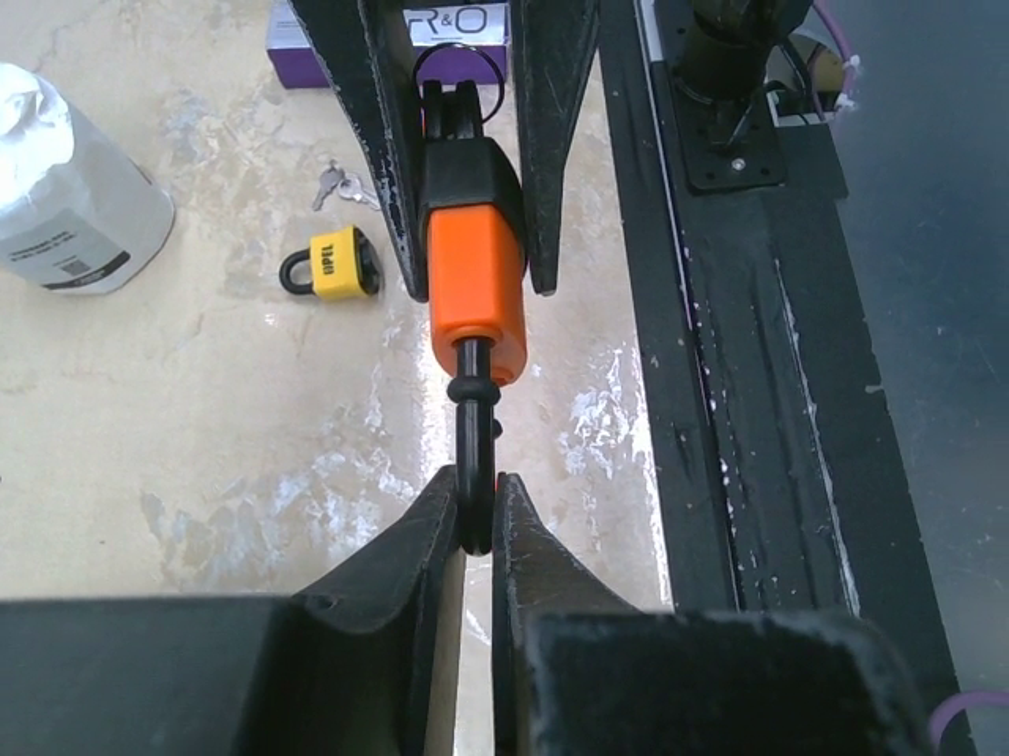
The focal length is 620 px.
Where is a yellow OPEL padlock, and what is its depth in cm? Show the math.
Location: (341, 259)
Edge pixels: (325, 234), (333, 300)
Size in pixels = sqrt((333 - 325)^2 + (300 - 234)^2) = 66 px
Physical size ≈ 4.6 cm
Depth = focal length * physical size / size in pixels = 620 * 4.6 / 66 = 43.2 cm
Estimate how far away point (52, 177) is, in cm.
35.9
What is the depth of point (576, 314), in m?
0.43
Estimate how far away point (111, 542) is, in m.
0.39
